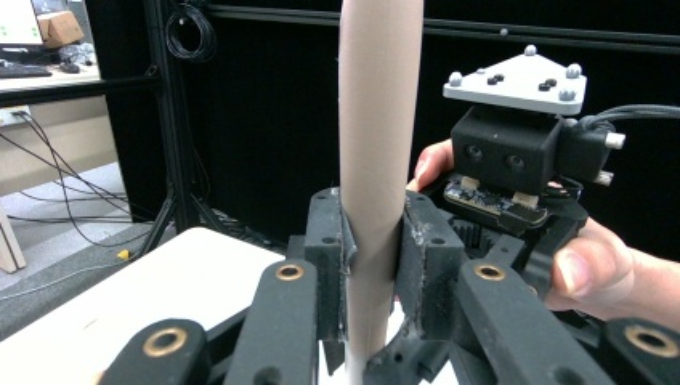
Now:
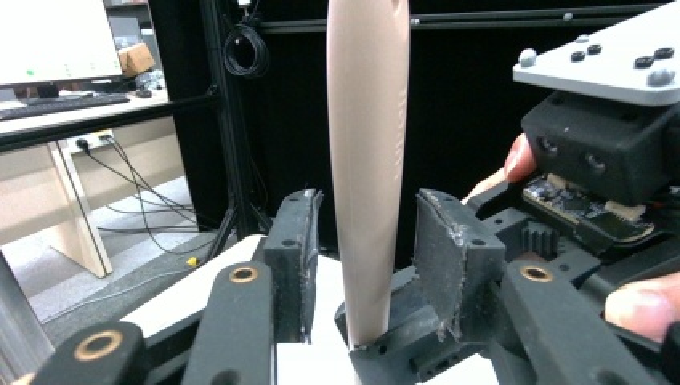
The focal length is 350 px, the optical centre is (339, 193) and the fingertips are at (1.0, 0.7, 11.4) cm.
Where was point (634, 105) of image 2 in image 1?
[552, 114]
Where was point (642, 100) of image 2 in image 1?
[558, 111]
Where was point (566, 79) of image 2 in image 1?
[495, 95]
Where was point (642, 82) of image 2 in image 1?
[555, 98]
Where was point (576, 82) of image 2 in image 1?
[504, 98]
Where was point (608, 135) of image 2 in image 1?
[528, 140]
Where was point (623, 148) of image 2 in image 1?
[543, 149]
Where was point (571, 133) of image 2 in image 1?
[500, 139]
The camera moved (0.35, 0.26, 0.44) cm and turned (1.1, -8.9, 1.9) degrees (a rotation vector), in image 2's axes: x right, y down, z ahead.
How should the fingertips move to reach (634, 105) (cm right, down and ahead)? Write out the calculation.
Same point in image 1: (552, 114)
Lens distortion: small
Without the rotation = (552, 114) rotated by (-1.1, 8.9, -1.9) degrees = (631, 103)
Disparity in x = 631 - 634 = -3 px, too small to triangulate
Depth by eye ≈ 11.6 cm
Right of the camera = (x - centre x) × depth / focal length = (634 - 339) × 11.6 / 350 = 9.8 cm
Down from the camera = (y - centre y) × depth / focal length = (105 - 193) × 11.6 / 350 = -2.9 cm
Offset = (right, down, depth) - fingertips = (9.8, -2.9, 11.6) - (1.0, 0.7, 11.4) = (8.8, -3.6, 0.2) cm
Would closing now pinch that exact spot? no
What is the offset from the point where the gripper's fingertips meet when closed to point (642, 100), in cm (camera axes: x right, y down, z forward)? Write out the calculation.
Same point in image 1: (558, 111)
Lens distortion: small
Without the rotation = (558, 111) rotated by (-1.1, 8.9, -1.9) degrees = (638, 100)
Disparity in x = 638 - 642 = -4 px, too small to triangulate
Depth by eye ≈ 10.6 cm
Right of the camera = (x - centre x) × depth / focal length = (642 - 339) × 10.6 / 350 = 9.2 cm
Down from the camera = (y - centre y) × depth / focal length = (100 - 193) × 10.6 / 350 = -2.8 cm
Offset = (right, down, depth) - fingertips = (9.2, -2.8, 10.6) - (1.0, 0.7, 11.4) = (8.2, -3.5, -0.8) cm
Would closing now pinch that exact spot? no
